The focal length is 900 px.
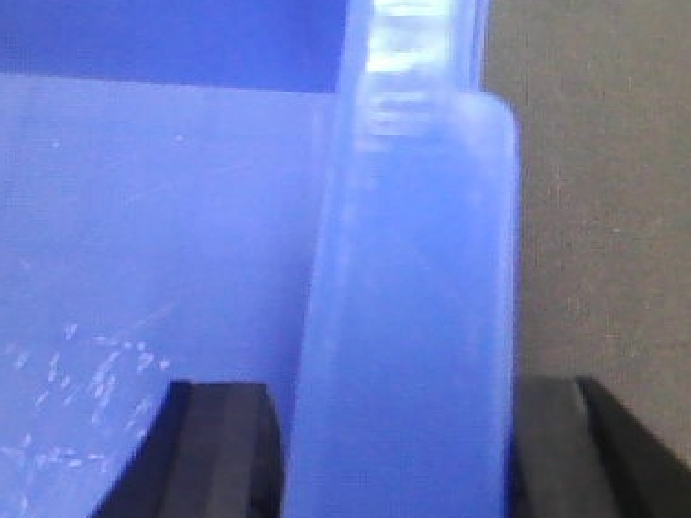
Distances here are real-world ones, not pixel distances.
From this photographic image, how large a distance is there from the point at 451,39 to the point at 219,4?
17.3cm

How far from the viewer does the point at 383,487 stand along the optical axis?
0.096 meters

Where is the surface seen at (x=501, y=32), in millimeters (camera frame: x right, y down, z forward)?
(96, -141, 550)

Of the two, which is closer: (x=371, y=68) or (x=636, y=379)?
(x=371, y=68)

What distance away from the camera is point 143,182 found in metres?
0.301

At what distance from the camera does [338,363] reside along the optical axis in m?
0.098

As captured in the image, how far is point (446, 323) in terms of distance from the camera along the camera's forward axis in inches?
3.89

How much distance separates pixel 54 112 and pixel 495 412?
25.3cm

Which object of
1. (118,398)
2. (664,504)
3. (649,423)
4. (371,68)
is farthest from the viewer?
(649,423)

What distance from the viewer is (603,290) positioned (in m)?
0.465

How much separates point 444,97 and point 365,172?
0.044 feet

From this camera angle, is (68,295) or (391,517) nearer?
(391,517)

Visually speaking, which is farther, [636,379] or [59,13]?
[636,379]

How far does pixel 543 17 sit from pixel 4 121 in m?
0.365

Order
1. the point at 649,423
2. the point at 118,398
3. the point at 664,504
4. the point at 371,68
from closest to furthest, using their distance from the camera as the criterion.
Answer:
the point at 664,504, the point at 371,68, the point at 118,398, the point at 649,423

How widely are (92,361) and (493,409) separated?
20.5 centimetres

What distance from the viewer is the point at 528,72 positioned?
0.534 metres

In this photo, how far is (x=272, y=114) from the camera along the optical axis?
0.312 m

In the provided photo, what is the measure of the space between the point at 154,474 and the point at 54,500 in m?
0.185

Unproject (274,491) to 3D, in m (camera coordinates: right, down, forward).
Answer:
(-0.008, 0.026, 0.104)

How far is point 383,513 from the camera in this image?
0.095 m

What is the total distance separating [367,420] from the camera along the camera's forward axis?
0.097 m

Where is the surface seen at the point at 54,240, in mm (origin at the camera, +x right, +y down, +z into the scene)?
(-94, -6, 295)
